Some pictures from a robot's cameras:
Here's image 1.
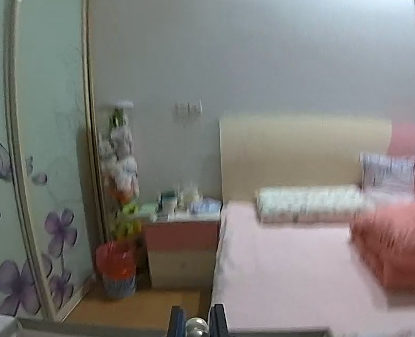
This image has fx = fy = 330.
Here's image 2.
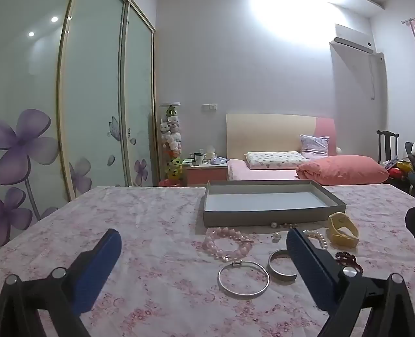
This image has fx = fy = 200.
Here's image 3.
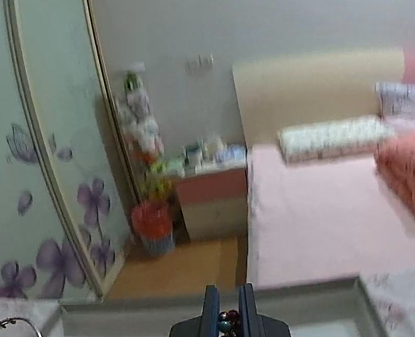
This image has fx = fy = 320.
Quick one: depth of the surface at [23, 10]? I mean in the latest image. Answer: The surface at [23, 10] sits about 4.3ft away.
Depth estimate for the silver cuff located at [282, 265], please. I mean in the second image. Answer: The depth is 0.8ft.
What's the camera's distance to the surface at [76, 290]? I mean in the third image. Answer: Roughly 4.7ft.
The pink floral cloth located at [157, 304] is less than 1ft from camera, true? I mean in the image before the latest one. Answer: yes
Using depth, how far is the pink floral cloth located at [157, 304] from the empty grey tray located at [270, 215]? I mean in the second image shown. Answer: Just about 0.9ft.
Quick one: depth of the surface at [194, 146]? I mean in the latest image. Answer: Looks like 7.1ft.
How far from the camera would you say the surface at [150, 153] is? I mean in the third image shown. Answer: Depth: 6.8ft.
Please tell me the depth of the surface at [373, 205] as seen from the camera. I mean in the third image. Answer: Its depth is about 3.5ft.
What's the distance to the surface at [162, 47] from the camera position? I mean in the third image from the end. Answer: I'd estimate 6.9ft.
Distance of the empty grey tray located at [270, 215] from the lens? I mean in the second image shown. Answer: Its depth is about 1.2ft.
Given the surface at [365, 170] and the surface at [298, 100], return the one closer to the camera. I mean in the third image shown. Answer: The surface at [365, 170] is closer.
